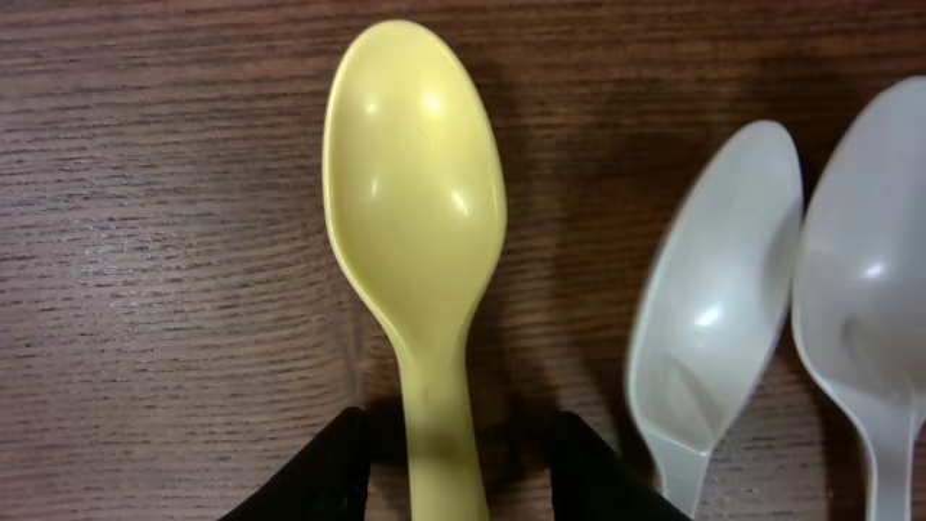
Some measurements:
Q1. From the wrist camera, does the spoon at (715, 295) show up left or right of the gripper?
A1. right

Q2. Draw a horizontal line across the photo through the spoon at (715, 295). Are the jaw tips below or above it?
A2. below

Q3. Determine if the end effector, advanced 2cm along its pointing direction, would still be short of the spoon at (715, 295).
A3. no

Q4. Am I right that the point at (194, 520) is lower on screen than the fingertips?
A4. yes

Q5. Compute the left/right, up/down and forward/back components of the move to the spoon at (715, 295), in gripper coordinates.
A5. 4.9cm right / 2.7cm up / 0.7cm forward

